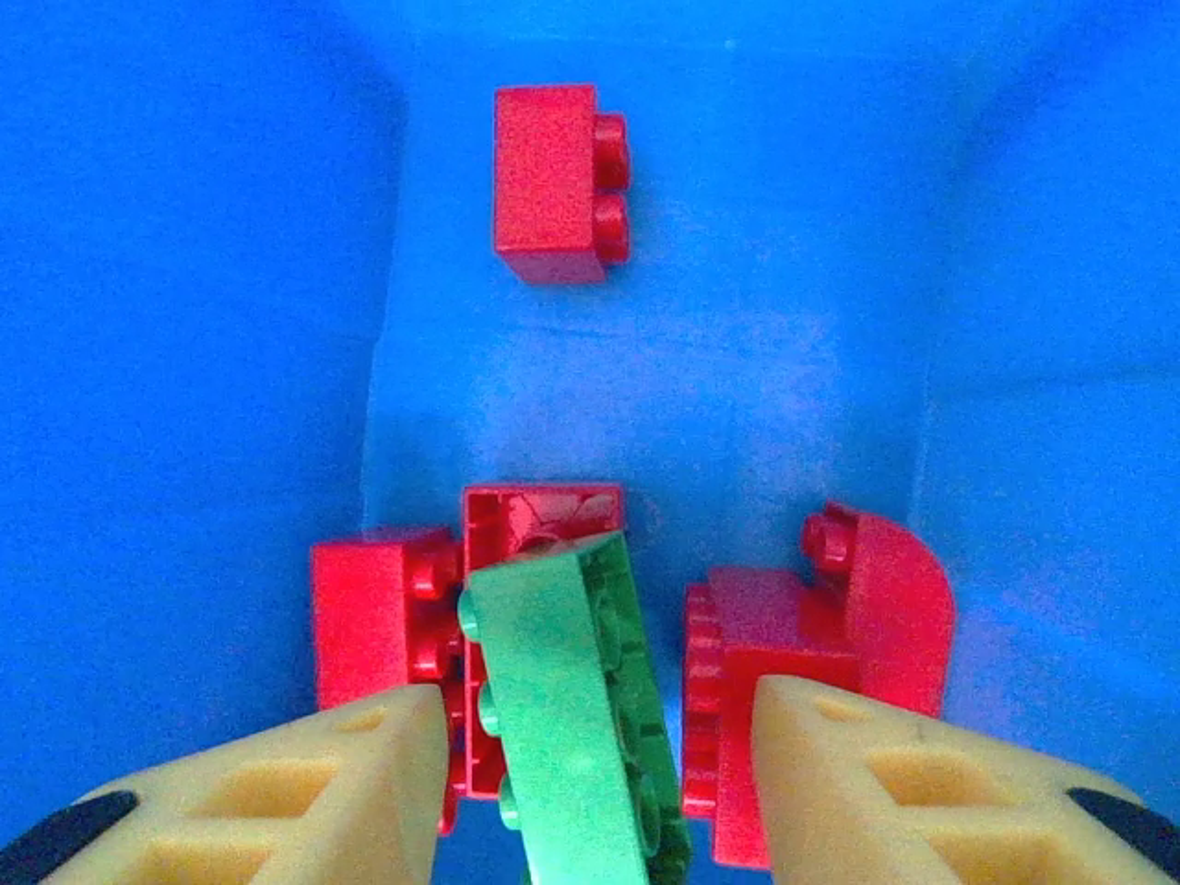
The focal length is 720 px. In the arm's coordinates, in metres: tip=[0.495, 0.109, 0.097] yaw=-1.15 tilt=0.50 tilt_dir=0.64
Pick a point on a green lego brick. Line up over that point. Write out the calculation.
Green lego brick: pixel (572, 705)
Spot straight below the gripper: (613, 679)
Offset right in the picture ≈ -0.007 m
Offset up in the picture ≈ -0.003 m
Picture right, in the arm's axes = (cos(yaw), sin(yaw)) = (cos(-1.15), sin(-1.15)) = (0.408, -0.913)
Picture up, in the arm's axes = (-sin(yaw), cos(yaw)) = (0.913, 0.408)
Move = offset right × picture right + offset up × picture up = -0.007 × (0.408, -0.913) + (-0.003) × (0.913, 0.408) = (-0.006, 0.005) m
Target = tip + move = (0.495, 0.109) + (-0.006, 0.005) = (0.489, 0.114) m
Length of the move = √((-0.006)² + 0.005²) = 0.008 m
Lined up to begin with (within 0.02 m)? 0.008 < 0.02, so yes
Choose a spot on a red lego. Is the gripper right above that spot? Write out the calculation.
Red lego: pixel (563, 165)
Spot straight below the gripper: (613, 679)
Offset right in the picture ≈ -0.009 m
Offset up in the picture ≈ 0.090 m
Picture right, in the arm's axes = (cos(yaw), sin(yaw)) = (cos(-1.15), sin(-1.15)) = (0.408, -0.913)
Picture up, in the arm's axes = (-sin(yaw), cos(yaw)) = (0.913, 0.408)
Move = offset right × picture right + offset up × picture up = -0.009 × (0.408, -0.913) + 0.090 × (0.913, 0.408) = (0.078, 0.045) m
Target = tip + move = (0.495, 0.109) + (0.078, 0.045) = (0.573, 0.154) m
Length of the move = √(0.078² + 0.045²) = 0.090 m
Lined up (within 0.02 m)? 0.090 ≥ 0.02, so no
